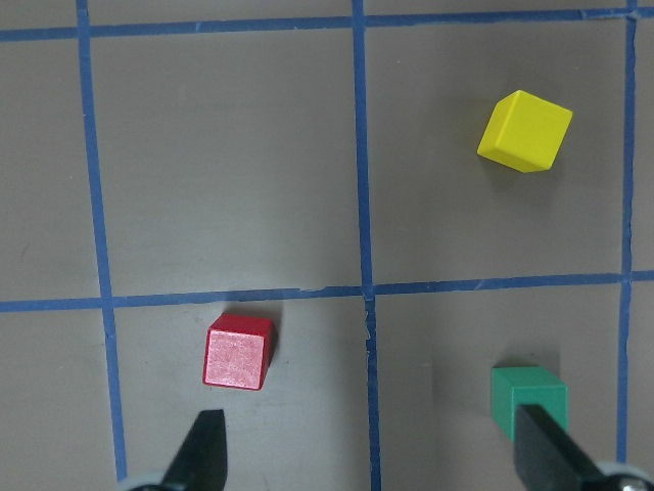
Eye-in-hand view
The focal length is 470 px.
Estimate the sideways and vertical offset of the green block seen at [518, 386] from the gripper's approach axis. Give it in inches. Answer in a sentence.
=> To line the gripper up with the green block seen at [518, 386] in its own frame, it should move 5.7 in right and 3.4 in down.
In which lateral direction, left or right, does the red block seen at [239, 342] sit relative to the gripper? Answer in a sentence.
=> The red block seen at [239, 342] lies to the gripper's left.
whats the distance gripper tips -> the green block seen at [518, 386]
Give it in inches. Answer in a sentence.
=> The green block seen at [518, 386] lies roughly 11.3 in from the fingertips.
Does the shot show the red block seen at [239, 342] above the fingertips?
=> Yes.
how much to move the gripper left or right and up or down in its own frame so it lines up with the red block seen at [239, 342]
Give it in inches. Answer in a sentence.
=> The sideways and vertical offset from the gripper's axis to the red block seen at [239, 342] is 3.4 in left and 1.8 in down.
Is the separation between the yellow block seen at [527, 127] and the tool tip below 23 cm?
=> no
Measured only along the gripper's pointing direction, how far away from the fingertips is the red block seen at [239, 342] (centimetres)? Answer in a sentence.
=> The gripper's remaining advance to be level with the red block seen at [239, 342] is 22.1 cm.
